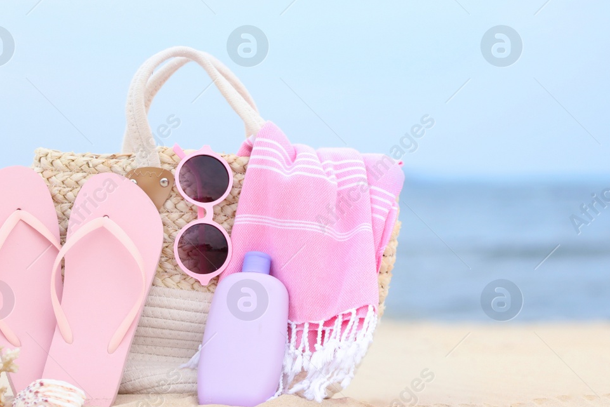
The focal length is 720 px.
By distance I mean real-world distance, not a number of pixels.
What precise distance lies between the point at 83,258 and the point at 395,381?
1497 millimetres

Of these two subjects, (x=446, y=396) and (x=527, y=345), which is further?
(x=527, y=345)

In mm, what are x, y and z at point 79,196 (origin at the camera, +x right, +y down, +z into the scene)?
(-678, -23, 2246)

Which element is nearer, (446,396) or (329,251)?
(329,251)

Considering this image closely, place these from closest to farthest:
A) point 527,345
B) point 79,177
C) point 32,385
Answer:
point 32,385, point 79,177, point 527,345

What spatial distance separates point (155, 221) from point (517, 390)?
1.53m

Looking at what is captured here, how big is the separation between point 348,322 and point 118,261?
71 cm

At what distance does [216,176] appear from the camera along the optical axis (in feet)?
7.44

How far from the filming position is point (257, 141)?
2252 mm

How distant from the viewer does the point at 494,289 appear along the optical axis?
22.3 feet

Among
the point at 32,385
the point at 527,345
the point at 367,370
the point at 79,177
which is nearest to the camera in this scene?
the point at 32,385

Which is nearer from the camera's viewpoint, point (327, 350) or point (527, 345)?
point (327, 350)

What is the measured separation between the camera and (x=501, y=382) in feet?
9.55

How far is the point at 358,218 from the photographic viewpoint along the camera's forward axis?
7.20ft

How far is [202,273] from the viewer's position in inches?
88.2

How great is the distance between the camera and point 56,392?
6.37ft

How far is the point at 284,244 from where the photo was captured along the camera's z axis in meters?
2.19

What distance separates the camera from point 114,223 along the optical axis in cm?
217

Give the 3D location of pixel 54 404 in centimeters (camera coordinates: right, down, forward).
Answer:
(-63, 51, 191)

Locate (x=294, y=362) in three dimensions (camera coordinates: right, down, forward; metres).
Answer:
(-0.03, 0.46, 2.12)

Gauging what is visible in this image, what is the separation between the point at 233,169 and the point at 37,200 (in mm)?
590

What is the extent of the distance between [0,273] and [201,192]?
61 cm

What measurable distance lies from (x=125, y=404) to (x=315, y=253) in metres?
0.65
